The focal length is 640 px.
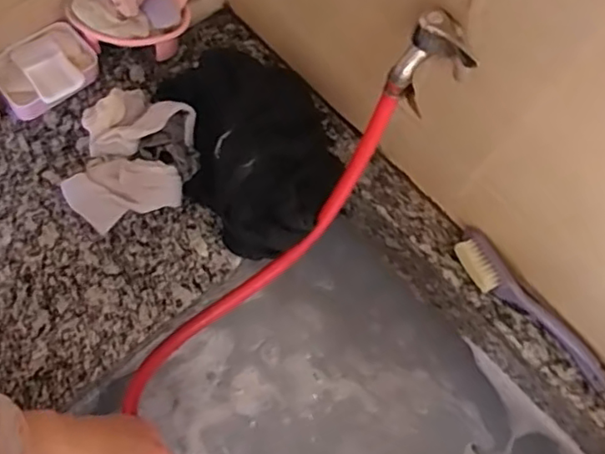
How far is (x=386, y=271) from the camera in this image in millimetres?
952

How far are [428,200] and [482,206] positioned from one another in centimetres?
8.9

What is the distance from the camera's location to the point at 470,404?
896 millimetres

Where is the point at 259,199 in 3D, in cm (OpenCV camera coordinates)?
(-5.1, -3.2, 72.8)

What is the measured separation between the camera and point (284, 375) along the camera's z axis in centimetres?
87.1

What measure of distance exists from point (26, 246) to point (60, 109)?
19.1 cm

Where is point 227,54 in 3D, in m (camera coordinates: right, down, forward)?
(-0.096, -0.220, 0.797)

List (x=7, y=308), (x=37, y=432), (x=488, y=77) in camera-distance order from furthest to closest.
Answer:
(x=7, y=308) → (x=488, y=77) → (x=37, y=432)

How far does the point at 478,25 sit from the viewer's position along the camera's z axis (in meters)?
0.56

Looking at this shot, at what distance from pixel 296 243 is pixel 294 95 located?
184 millimetres

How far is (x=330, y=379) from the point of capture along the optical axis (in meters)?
0.88

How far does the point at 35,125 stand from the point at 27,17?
0.14 metres

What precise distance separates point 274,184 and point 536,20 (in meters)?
0.32

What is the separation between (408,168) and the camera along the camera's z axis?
0.84 metres

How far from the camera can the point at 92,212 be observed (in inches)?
29.35

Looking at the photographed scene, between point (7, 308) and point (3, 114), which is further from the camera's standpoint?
point (3, 114)

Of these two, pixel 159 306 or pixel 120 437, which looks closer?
pixel 120 437

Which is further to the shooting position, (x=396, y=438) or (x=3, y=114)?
(x=396, y=438)

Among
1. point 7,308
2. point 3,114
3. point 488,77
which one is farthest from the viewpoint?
point 3,114

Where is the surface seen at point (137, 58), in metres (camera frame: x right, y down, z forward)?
(-0.227, -0.232, 0.844)

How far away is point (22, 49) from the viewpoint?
786 millimetres

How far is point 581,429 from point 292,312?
385 millimetres

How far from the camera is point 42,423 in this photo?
0.53m
